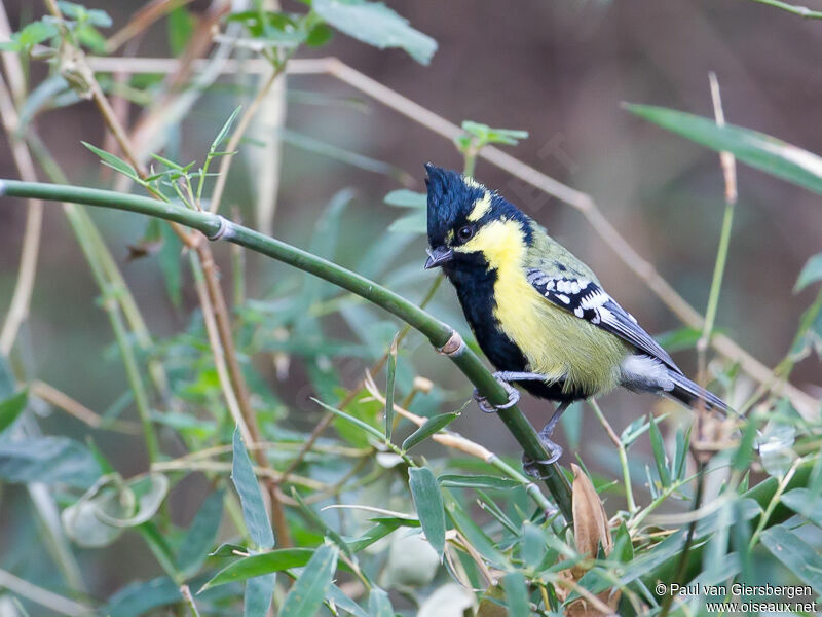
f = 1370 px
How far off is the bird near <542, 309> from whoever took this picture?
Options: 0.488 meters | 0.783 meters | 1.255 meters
0.488 meters
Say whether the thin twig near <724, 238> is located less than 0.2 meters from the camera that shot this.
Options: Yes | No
No
